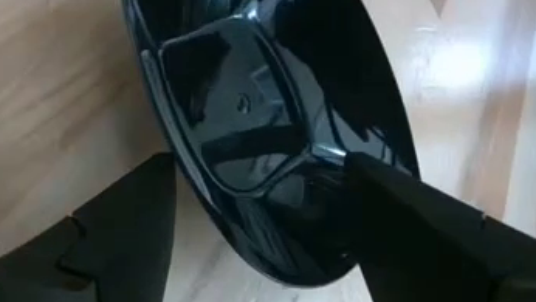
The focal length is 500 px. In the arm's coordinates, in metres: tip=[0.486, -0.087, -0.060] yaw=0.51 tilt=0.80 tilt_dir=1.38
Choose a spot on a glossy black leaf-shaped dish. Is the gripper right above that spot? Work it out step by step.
Glossy black leaf-shaped dish: at (222, 30)
Spot straight below the gripper: (247, 180)
Offset right in the image ≈ -0.005 m
Offset up in the image ≈ 0.037 m
Image right, in the arm's axes = (cos(yaw), sin(yaw)) = (cos(0.51), sin(0.51)) = (0.873, 0.488)
Image up, in the arm's axes = (-sin(yaw), cos(yaw)) = (-0.488, 0.873)
Move = offset right * image right + offset up * image up = -0.005 * (0.873, 0.488) + 0.037 * (-0.488, 0.873) = (-0.022, 0.030) m
Target = tip + move = (0.486, -0.087) + (-0.022, 0.030) = (0.464, -0.057) m
Distance to move = sqrt((-0.022)^2 + 0.030^2) = 0.037 m
Lined up (within 0.02 m)? 0.037 >= 0.02, so no
